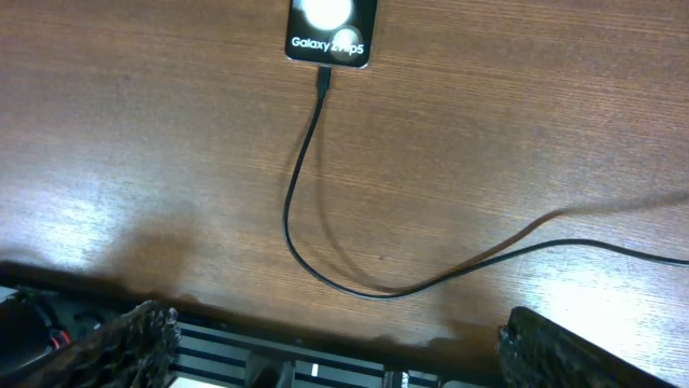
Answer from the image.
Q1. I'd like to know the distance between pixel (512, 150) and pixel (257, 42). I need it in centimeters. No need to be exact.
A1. Best guess: 23 cm.

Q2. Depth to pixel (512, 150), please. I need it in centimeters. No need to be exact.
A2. Looks like 28 cm.

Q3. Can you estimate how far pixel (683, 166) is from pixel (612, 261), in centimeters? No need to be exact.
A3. Around 9 cm.

